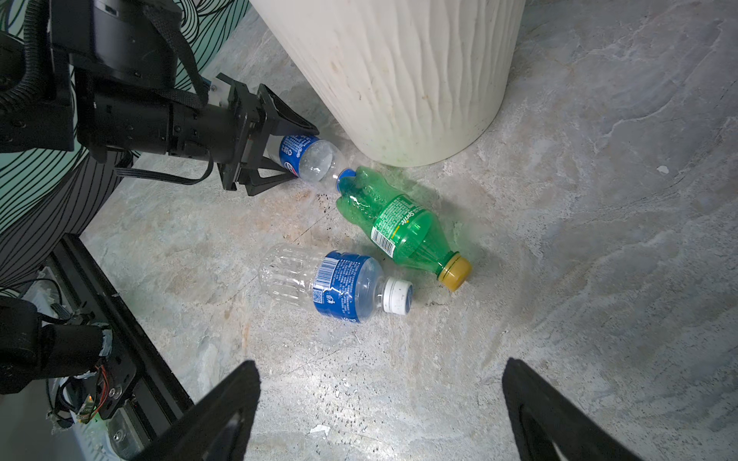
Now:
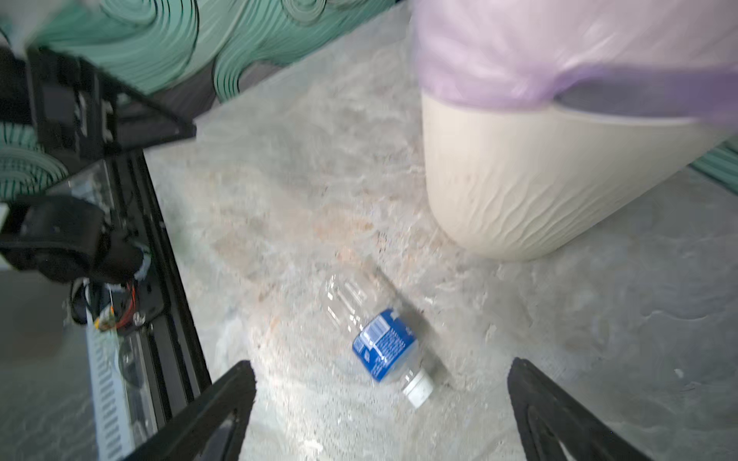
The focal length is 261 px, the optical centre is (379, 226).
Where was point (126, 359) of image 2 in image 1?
[117, 437]
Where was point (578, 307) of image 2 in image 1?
[536, 161]
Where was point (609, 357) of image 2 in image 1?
[585, 191]
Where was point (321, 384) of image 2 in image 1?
[309, 366]
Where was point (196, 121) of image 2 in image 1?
[119, 188]
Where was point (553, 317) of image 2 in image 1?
[514, 183]
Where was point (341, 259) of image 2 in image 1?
[290, 239]
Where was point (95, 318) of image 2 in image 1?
[77, 415]
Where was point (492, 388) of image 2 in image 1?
[478, 283]
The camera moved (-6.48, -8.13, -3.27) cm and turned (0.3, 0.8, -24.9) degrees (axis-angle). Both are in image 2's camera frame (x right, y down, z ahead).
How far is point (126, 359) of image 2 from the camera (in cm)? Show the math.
In image 1: (117, 437)
Lens distortion: small, but non-square pixels can throw off triangulation
Depth by eye ≈ 35.4 cm
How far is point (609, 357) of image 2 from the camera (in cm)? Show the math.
In image 1: (585, 191)
Lens distortion: small, but non-square pixels can throw off triangulation
Depth by eye ≈ 29.4 cm
